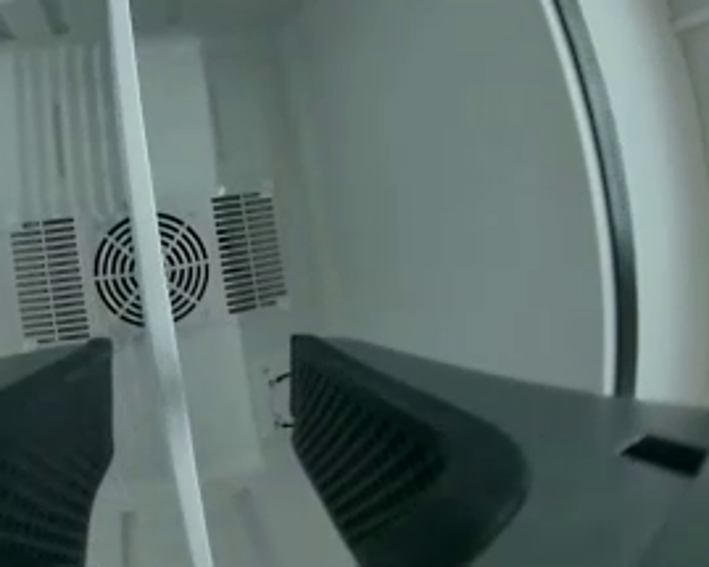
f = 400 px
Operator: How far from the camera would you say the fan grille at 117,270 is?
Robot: 9.6 inches
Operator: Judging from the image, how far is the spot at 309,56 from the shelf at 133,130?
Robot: 7.8 inches
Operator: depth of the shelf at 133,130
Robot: 4.1 inches
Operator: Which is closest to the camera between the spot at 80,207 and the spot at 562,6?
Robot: the spot at 562,6
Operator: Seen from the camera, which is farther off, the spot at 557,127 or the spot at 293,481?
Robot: the spot at 293,481
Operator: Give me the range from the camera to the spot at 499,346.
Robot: 8.3 inches
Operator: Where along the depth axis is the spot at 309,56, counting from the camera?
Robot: 10.2 inches
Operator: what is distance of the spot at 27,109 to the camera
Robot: 7.5 inches
